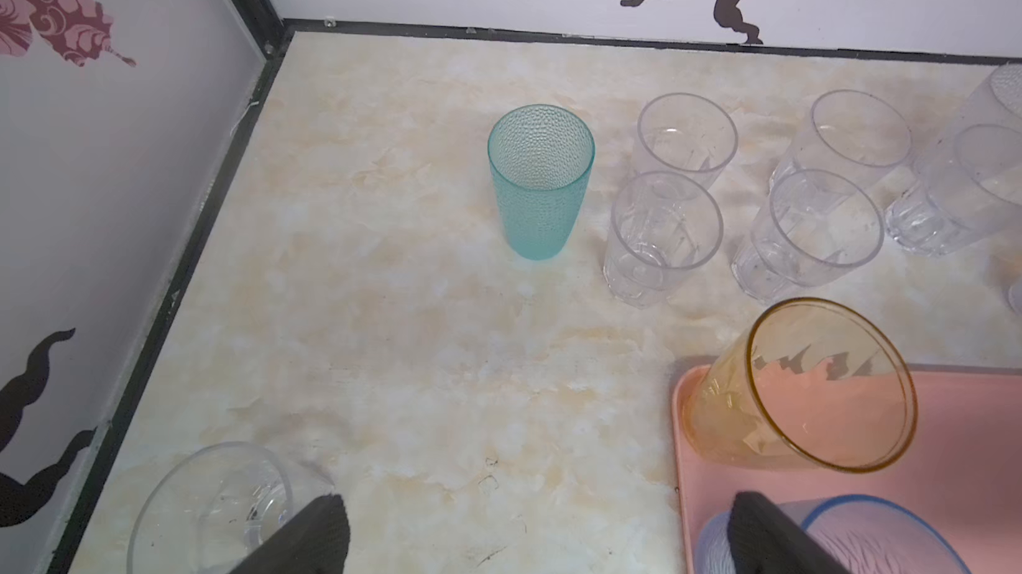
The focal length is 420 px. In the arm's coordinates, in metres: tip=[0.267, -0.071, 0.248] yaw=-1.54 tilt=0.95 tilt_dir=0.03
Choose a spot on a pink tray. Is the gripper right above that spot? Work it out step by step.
Pink tray: at (1009, 469)
Going straight down, the gripper lands at: (529, 518)
Gap right in the picture ~ 0.373 m
Gap up in the picture ~ 0.029 m
Picture right, in the arm's axes = (cos(yaw), sin(yaw)) = (cos(-1.54), sin(-1.54)) = (0.031, -1.000)
Picture up, in the arm's axes = (-sin(yaw), cos(yaw)) = (1.000, 0.031)
Move = gap right * picture right + gap up * picture up = 0.373 * (0.031, -1.000) + 0.029 * (1.000, 0.031) = (0.041, -0.372) m
Target = tip + move = (0.267, -0.071) + (0.041, -0.372) = (0.308, -0.443) m
Length of the move = sqrt(0.041**2 + (-0.372)**2) = 0.374 m
Lined up (within 0.02 m)? 0.374 >= 0.02, so no
